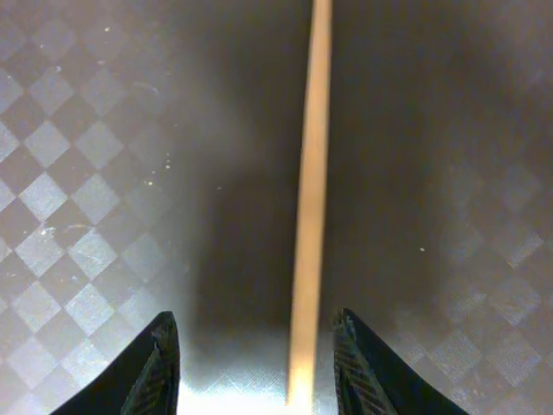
Operator: What's the length of the vector from point <548, 281> to the brown tray at <33, 173>?
(a) 8.4 centimeters
(b) 16.6 centimeters
Robot: (b)
Operator: What's the camera's distance to the brown tray at <33, 173>?
(a) 11.8 centimeters
(b) 23.3 centimeters
(c) 46.1 centimeters
Robot: (a)
Operator: Estimate depth: point <548, 281>.
(a) 56.0 centimeters
(b) 25.6 centimeters
(c) 122.8 centimeters
(d) 11.7 centimeters
Robot: (d)
Operator: How far does the camera sit from point <179, 198>?
(a) 23.1 centimeters
(b) 88.6 centimeters
(c) 45.2 centimeters
(d) 11.8 centimeters
Robot: (d)
